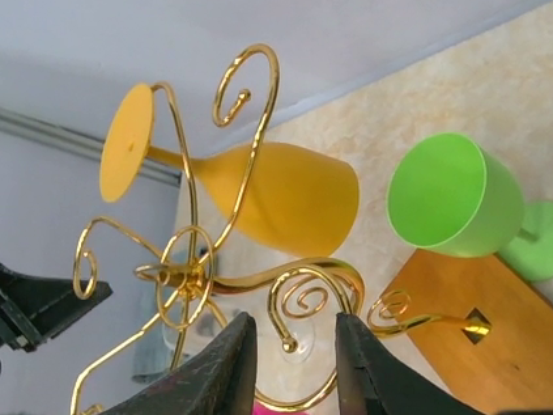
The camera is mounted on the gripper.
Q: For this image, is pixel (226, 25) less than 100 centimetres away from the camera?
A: yes
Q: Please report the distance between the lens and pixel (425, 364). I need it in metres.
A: approx. 0.498 metres
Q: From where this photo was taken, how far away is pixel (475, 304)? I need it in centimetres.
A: approx. 45.6 centimetres
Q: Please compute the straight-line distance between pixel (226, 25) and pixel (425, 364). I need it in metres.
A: approx. 0.457 metres
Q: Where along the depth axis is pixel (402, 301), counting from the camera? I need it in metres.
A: approx. 0.517 metres
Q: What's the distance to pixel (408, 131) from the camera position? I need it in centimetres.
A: approx. 60.8 centimetres
